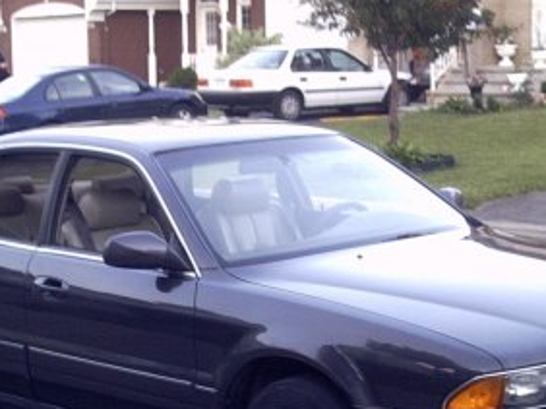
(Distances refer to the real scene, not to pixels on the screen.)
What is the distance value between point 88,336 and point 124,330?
28cm

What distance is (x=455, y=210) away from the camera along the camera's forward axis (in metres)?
7.46

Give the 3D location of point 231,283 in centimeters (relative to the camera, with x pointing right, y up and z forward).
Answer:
(-17, -33, 619)

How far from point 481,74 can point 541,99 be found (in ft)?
8.13

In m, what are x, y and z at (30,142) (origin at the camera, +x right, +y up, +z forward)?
(-1.22, 0.31, 7.56)

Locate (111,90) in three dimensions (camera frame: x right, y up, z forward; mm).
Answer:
(-2890, 2041, 26955)

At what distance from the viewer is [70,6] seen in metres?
43.4

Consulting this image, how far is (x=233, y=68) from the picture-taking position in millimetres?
30752

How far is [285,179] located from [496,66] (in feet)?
84.8

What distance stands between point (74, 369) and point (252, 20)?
1372 inches

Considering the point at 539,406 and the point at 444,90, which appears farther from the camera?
the point at 444,90

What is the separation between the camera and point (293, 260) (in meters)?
6.43

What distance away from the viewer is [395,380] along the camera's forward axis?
5.49 metres

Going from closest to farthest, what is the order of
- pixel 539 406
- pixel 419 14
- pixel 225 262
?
pixel 539 406 → pixel 225 262 → pixel 419 14

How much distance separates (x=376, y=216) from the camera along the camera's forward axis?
703cm

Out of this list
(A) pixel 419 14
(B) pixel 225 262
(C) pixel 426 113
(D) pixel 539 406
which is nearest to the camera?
(D) pixel 539 406

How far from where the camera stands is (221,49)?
137ft

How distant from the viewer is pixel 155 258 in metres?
6.36

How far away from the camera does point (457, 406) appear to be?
536 cm

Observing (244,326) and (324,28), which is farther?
(324,28)

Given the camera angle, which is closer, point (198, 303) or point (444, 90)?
point (198, 303)

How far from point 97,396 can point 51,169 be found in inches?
48.5

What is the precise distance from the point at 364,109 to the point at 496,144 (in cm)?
877
